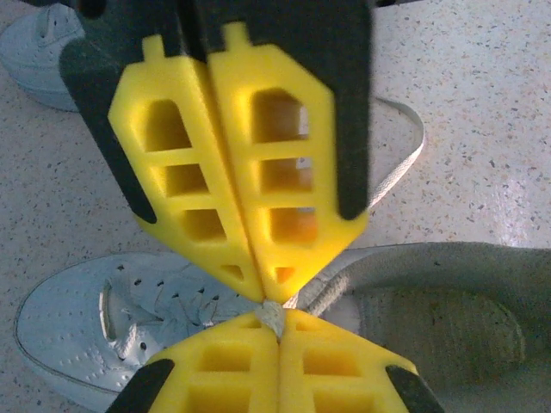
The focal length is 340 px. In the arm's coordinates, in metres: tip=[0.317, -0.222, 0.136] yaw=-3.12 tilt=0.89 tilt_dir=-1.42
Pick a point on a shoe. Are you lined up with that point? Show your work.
Shoe: at (33, 42)
Spot straight below the gripper: (313, 340)
Offset right in the picture ≈ -0.203 m
Offset up in the picture ≈ 0.211 m
Picture right, in the arm's axes = (cos(yaw), sin(yaw)) = (cos(-3.12), sin(-3.12)) = (-1.000, -0.022)
Picture up, in the arm's axes = (-sin(yaw), cos(yaw)) = (0.022, -1.000)
Move = offset right · picture right + offset up · picture up = -0.203 · (-1.000, -0.022) + 0.211 · (0.022, -1.000) = (0.208, -0.207) m
Target = tip + move = (0.317, -0.222) + (0.208, -0.207) = (0.525, -0.429) m
Distance to move = √(0.208² + (-0.207)²) = 0.293 m
Lined up (within 0.02 m)? 0.293 ≥ 0.02, so no
